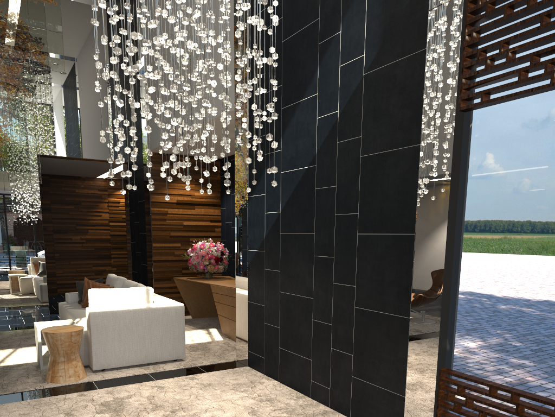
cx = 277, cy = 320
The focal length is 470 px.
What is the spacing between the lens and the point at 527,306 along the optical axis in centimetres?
245

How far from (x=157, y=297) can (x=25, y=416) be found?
2.40 m

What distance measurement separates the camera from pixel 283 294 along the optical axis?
178 inches

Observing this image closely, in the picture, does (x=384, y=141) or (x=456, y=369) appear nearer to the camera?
(x=456, y=369)

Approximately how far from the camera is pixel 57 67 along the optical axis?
724 cm

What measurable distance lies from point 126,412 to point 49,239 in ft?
28.4

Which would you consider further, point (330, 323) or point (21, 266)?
point (21, 266)

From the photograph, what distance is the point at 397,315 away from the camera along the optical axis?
3262 mm

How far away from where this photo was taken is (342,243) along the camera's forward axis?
12.1 ft

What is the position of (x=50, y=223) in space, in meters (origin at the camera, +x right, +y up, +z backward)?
(-5.32, 2.26, -10.93)

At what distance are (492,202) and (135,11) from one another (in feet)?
24.8

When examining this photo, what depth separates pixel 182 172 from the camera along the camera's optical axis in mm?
8058

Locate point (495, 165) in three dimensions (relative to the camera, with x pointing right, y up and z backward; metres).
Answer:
(1.18, 0.84, -2.54)

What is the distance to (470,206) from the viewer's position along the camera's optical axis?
269 centimetres

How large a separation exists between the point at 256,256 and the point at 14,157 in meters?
4.75

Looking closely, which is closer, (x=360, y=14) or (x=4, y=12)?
(x=360, y=14)

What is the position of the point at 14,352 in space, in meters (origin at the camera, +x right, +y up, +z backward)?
(-3.27, -0.39, -5.80)

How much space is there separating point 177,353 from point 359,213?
2.85 meters

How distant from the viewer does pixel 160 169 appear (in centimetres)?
784

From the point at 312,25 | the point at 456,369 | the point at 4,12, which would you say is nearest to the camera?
the point at 456,369

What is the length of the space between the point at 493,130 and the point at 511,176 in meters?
0.29

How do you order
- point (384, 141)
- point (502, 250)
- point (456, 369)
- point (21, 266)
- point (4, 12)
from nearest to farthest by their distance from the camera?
point (502, 250) → point (456, 369) → point (384, 141) → point (4, 12) → point (21, 266)

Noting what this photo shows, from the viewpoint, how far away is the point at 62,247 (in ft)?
36.6
